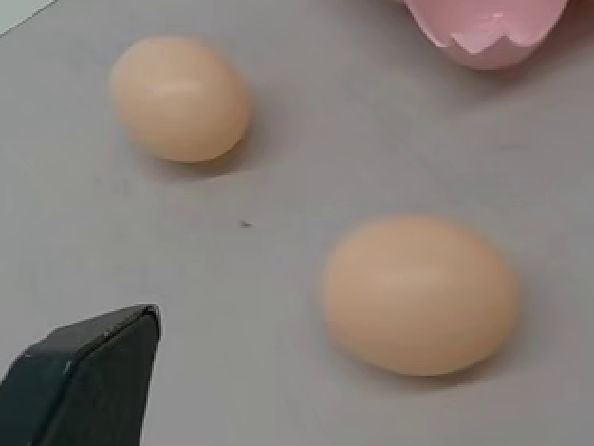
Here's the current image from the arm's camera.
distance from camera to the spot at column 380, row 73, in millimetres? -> 257
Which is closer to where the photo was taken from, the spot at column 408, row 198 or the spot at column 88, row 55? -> spot at column 408, row 198
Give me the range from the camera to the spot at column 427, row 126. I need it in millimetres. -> 236
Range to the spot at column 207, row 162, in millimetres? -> 247
